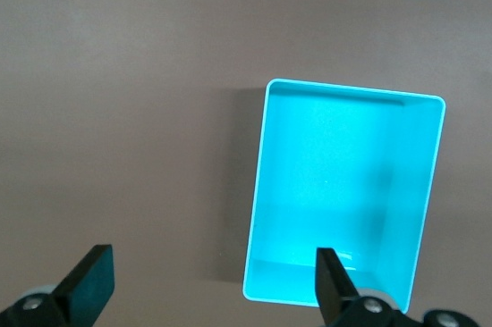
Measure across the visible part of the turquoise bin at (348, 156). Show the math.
True size ≈ 25.6 cm
Edges: (255, 187), (427, 207)
Size in pixels = √((427 - 255)² + (207 - 187)²) = 173 px
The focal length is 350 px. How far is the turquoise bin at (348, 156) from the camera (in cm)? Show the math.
Depth = focal length × true size / size in pixels = 350 × 25.6 / 173 = 51.8 cm
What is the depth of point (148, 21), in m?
0.56
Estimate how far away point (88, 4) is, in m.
0.56
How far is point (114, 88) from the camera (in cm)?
57.2
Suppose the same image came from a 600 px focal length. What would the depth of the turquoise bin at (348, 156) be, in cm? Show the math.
Depth = focal length × true size / size in pixels = 600 × 25.6 / 173 = 88.8 cm
